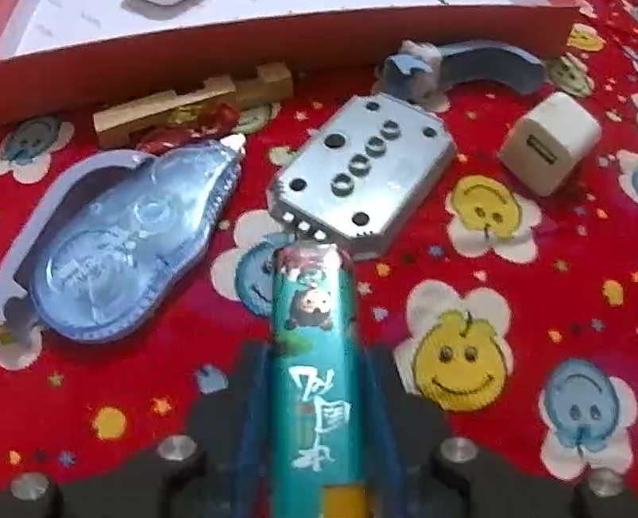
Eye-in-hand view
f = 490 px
Question: distance camera the blue cutter @ (474,70)
In millimeters, please. Just the number.
Answer: 191

Question: please estimate depth for the blue correction tape @ (115,245)
In millimeters, please. Just the number.
Answer: 133

Question: The white charger plug @ (550,142) vs the teal lighter @ (311,316), which is nearer the lens?
Answer: teal lighter

Question: From where this photo was taken, how far away is the open red tray @ (250,47), in millimeters? Just the number.
Answer: 168

Question: How far back from the lens is the wooden puzzle @ (188,103), in millimeters? Just the number.
Answer: 163

Question: What is the distance between the camera and the metal plate @ (362,165), in millimeters? Just the number.
Answer: 154

